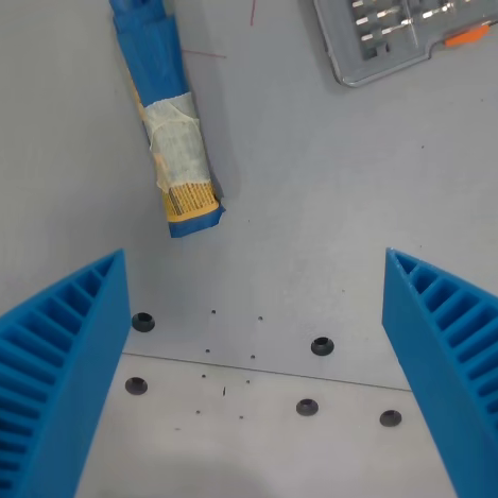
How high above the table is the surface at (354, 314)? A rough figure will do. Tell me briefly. Measured up from the table, the surface at (354, 314) is at 0 centimetres.
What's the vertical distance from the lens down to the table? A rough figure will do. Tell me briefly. The camera is 42 centimetres above the table.
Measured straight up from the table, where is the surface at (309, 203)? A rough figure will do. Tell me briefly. The surface at (309, 203) is 0 centimetres above the table.
